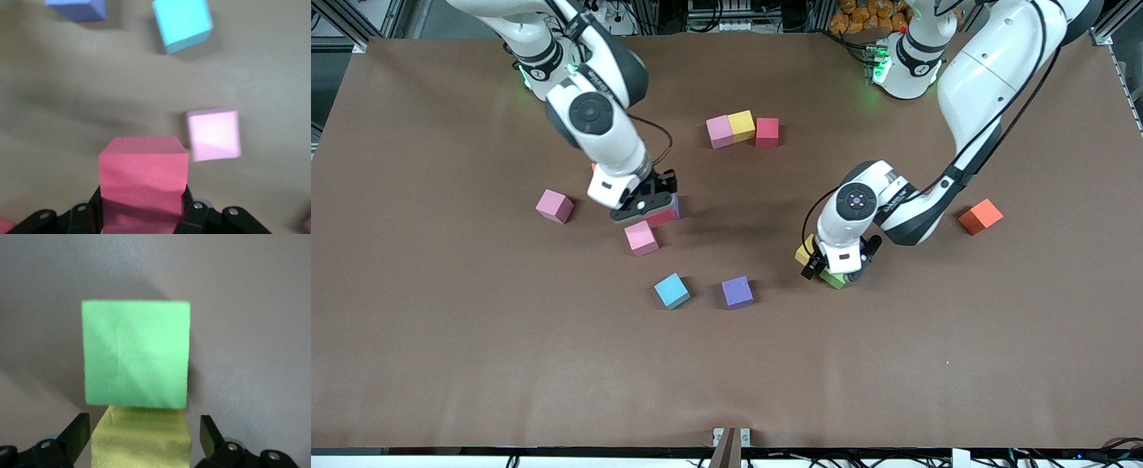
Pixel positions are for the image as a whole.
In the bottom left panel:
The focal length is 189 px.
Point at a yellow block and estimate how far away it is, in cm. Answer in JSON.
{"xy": [141, 441], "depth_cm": 10.7}
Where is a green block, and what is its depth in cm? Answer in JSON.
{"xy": [136, 354], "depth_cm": 10.3}
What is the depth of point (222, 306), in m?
0.159
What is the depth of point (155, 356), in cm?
10.3
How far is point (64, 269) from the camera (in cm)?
15.6
